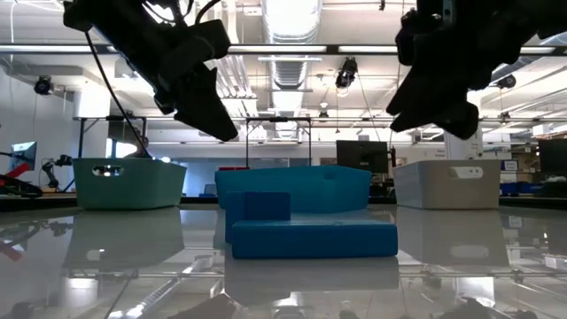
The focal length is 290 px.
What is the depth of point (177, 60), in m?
0.257
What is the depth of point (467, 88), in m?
0.307
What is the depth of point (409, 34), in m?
0.330
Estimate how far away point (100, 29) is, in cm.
31.0
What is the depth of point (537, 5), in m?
0.279
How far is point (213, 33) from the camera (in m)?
0.338
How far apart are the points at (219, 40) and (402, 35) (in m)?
0.214
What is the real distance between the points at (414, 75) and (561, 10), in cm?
16.8
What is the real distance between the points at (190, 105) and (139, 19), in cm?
10.5
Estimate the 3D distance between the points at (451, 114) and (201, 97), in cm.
27.0
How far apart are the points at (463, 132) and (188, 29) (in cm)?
34.2
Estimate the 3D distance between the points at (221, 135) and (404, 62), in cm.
25.3
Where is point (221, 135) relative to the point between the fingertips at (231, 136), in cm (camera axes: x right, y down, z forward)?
-1.7, -0.2, 1.5
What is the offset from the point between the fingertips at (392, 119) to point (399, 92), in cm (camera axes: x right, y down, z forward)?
0.3, -2.5, -1.1
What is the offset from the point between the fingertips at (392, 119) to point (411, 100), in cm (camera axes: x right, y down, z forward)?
1.1, -1.5, -2.1
